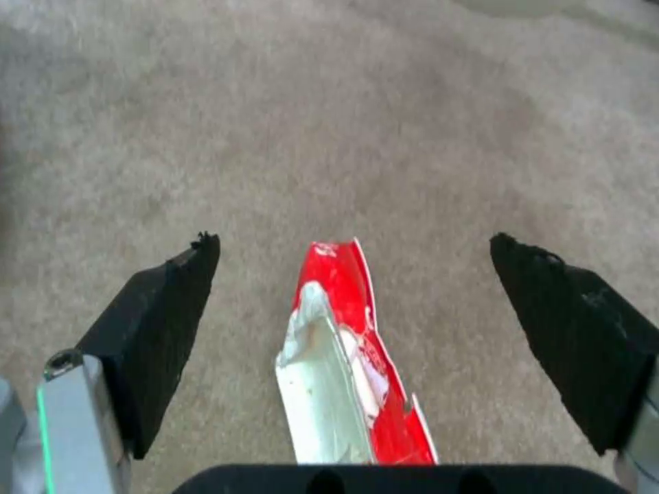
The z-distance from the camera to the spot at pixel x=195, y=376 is 24.2 centimeters.
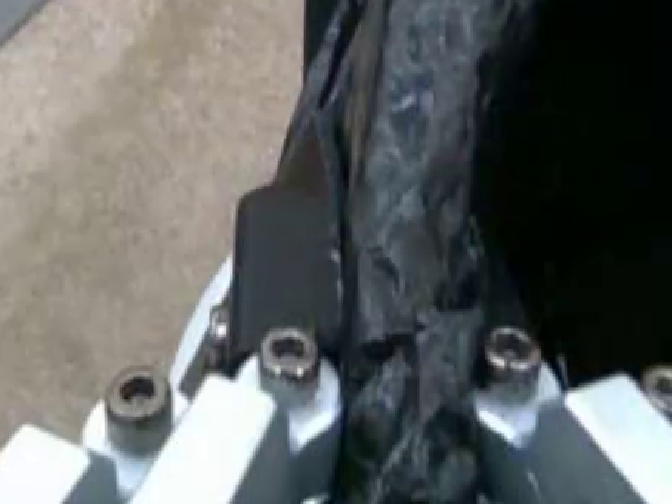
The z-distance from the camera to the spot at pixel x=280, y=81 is 62.4 centimeters.
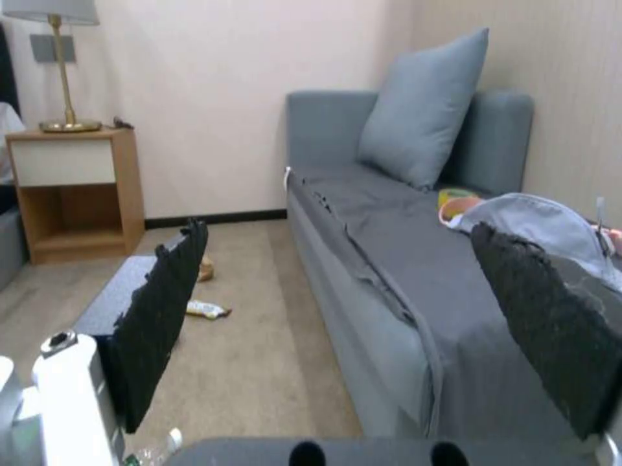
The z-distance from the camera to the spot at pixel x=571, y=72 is 102.3 centimeters.
